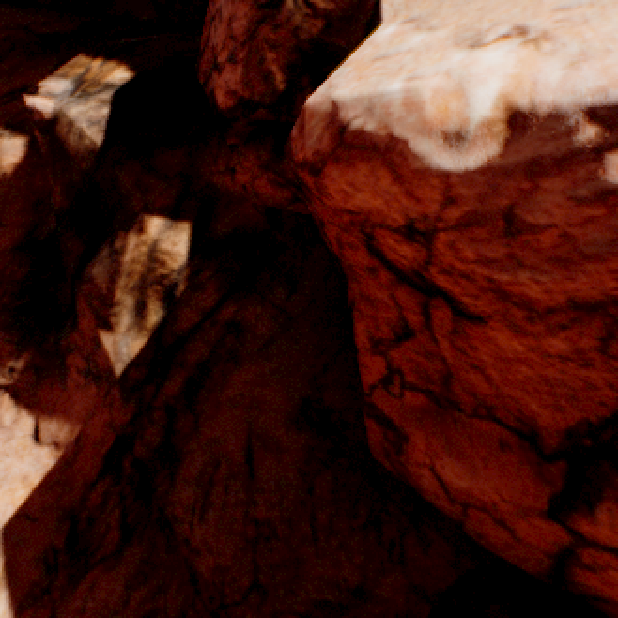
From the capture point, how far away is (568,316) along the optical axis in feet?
22.1

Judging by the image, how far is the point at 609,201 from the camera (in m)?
5.69

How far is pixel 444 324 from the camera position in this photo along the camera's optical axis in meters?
8.09

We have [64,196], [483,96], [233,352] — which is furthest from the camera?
[64,196]

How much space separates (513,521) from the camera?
27.5 feet

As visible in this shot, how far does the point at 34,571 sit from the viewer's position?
1027 cm

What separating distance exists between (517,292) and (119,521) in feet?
24.9

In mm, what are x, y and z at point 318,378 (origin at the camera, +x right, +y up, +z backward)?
(125, -1190, -10727)

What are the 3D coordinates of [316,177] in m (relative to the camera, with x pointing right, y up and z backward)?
(0.07, 1.66, -7.43)

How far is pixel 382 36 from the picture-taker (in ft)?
28.6

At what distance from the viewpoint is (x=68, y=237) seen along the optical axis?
509 inches

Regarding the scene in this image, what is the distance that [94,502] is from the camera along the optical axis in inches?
421

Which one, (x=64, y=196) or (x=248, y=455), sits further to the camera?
(x=64, y=196)

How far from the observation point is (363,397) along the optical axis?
9814mm

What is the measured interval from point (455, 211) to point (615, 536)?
4.12 metres

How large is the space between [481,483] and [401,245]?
3.49m

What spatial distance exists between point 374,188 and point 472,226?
119 centimetres

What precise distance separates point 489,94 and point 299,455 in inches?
249

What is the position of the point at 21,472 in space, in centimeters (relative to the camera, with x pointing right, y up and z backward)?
(-565, -317, -1155)

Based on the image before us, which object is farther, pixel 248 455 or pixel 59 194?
pixel 59 194

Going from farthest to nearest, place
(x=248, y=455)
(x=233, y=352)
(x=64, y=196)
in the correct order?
1. (x=64, y=196)
2. (x=233, y=352)
3. (x=248, y=455)

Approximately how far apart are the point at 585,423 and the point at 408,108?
162 inches

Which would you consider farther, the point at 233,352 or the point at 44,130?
the point at 44,130
